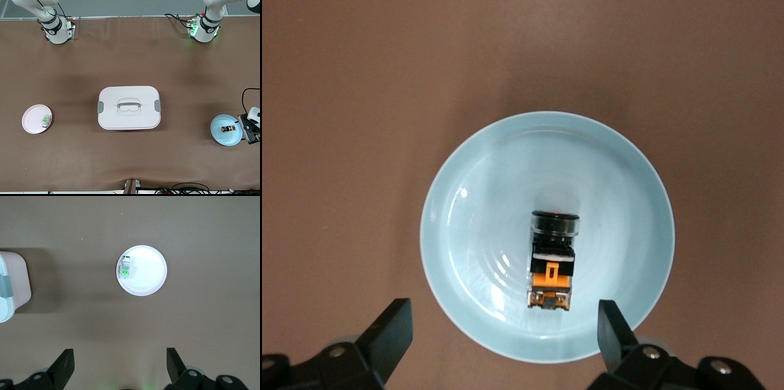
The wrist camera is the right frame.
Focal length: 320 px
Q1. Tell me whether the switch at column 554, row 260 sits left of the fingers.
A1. No.

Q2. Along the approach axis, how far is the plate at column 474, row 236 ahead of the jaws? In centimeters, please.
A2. 8.3 centimeters.

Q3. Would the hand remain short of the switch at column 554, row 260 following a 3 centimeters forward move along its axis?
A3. Yes.

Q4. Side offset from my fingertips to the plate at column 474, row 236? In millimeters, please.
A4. 29 millimeters left.

